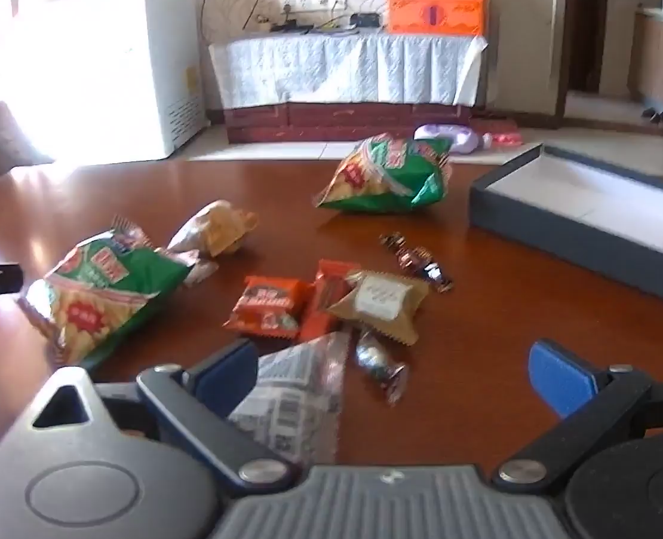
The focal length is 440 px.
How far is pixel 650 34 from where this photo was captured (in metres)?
2.39

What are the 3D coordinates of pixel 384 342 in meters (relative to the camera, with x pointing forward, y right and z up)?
(0.292, 0.035, -0.049)

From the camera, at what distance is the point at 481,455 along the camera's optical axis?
21.3 cm

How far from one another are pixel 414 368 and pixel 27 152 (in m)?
1.60

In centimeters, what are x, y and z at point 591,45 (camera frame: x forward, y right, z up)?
(279.4, 205.6, 180.6)

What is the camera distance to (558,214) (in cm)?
33.4

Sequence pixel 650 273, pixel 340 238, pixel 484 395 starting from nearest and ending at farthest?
pixel 484 395 → pixel 650 273 → pixel 340 238

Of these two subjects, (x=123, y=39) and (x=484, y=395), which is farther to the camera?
(x=123, y=39)

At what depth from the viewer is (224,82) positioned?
6.290ft

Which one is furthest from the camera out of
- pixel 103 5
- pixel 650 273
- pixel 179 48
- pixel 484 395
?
pixel 179 48

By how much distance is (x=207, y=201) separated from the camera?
0.50 meters

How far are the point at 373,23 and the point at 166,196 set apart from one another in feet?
6.09

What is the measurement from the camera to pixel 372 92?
183.7cm

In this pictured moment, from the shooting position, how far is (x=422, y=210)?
17.58 inches

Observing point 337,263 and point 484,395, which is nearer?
point 484,395

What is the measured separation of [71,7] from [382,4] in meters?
1.58

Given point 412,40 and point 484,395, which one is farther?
point 412,40

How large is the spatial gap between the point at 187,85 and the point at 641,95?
3.30 m

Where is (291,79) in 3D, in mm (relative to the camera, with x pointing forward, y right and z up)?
(1864, -200, 847)

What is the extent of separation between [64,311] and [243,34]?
2.29m

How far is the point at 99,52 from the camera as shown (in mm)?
1691

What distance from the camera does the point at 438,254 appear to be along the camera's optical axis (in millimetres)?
379

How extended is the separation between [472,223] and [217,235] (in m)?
0.24
